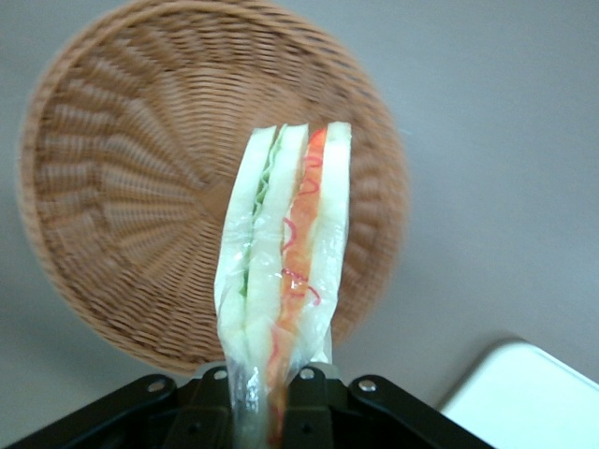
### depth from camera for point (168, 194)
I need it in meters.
Its depth is about 0.318 m.

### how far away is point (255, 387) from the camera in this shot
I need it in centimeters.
Close to 11.5 cm.

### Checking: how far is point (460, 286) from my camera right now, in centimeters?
Roughly 33.3 cm from the viewpoint.

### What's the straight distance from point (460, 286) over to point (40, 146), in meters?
I'd say 0.367 m.

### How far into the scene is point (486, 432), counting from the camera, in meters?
Roughly 0.367 m.

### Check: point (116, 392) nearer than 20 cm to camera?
Yes

